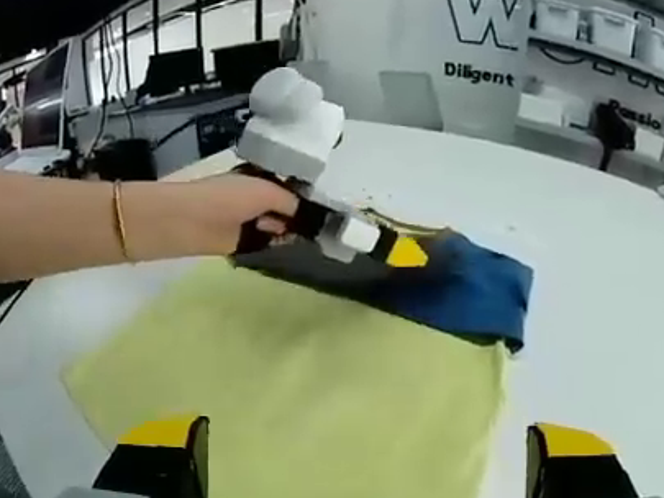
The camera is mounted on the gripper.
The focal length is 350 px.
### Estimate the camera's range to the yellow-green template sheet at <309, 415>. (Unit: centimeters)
Roughly 23.2 cm from the viewpoint.

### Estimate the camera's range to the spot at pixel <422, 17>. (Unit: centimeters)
Roughly 211.3 cm from the viewpoint.

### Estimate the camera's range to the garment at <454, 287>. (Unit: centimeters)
Roughly 34.3 cm from the viewpoint.

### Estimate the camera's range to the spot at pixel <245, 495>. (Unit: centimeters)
Roughly 17.7 cm from the viewpoint.

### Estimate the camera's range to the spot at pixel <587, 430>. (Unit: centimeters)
Roughly 19.0 cm from the viewpoint.

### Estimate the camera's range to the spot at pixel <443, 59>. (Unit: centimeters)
Roughly 222.9 cm from the viewpoint.

